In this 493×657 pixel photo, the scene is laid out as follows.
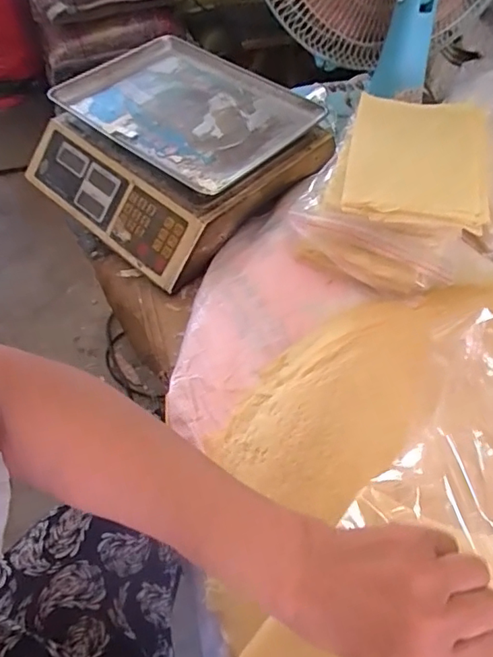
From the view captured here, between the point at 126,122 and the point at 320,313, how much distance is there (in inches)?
15.49

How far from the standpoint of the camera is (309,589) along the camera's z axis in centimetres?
25.2

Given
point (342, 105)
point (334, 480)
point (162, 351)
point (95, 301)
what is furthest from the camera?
point (95, 301)

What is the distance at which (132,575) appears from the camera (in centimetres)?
51.9

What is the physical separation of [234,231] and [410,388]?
32.9 centimetres

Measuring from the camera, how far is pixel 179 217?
648 mm

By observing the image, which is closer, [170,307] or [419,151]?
[419,151]

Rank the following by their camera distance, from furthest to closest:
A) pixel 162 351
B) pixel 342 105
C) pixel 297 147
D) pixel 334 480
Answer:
pixel 342 105 > pixel 297 147 > pixel 162 351 > pixel 334 480

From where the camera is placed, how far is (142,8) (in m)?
1.467

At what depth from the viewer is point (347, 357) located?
0.503 metres

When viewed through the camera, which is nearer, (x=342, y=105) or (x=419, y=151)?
(x=419, y=151)

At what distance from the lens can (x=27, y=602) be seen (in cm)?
48.6

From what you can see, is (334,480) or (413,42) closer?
(334,480)

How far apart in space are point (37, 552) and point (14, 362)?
301mm

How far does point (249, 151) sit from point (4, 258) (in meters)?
0.974

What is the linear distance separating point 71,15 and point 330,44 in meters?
0.983

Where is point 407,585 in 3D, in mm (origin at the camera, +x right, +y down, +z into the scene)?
(76, 121, 232)

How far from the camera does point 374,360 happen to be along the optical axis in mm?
489

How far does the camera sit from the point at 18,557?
52.0 cm

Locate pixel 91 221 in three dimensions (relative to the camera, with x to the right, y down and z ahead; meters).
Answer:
(-0.209, -0.145, 0.712)

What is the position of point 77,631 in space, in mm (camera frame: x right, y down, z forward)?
(-157, 283, 478)

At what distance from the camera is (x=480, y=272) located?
0.638 meters

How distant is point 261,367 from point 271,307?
7.8cm
